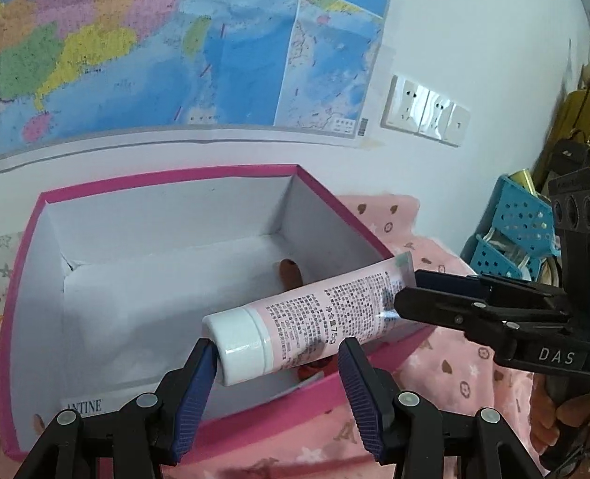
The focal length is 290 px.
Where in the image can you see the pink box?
[15, 316]

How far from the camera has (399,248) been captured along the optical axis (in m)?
0.46

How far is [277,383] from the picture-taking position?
0.739 ft

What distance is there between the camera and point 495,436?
0.05m

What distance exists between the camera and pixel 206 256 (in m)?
0.33

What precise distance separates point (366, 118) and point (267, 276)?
0.27m

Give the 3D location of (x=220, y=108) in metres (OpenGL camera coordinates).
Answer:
(-0.079, 0.147, -0.289)

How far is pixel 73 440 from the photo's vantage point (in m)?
0.04

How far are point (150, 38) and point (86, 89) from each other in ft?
0.26

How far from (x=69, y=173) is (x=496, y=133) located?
0.85m

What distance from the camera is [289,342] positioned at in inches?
4.59

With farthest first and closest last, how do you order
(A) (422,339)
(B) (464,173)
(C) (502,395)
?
(B) (464,173), (C) (502,395), (A) (422,339)

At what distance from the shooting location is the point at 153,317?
24.7 cm

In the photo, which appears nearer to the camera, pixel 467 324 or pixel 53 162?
pixel 467 324

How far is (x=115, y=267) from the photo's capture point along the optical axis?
0.28 metres

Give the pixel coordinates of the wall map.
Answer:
(90, 35)

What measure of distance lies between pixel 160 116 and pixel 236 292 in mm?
207

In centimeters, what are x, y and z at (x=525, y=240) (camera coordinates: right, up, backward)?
(69.3, 1.9, -66.5)
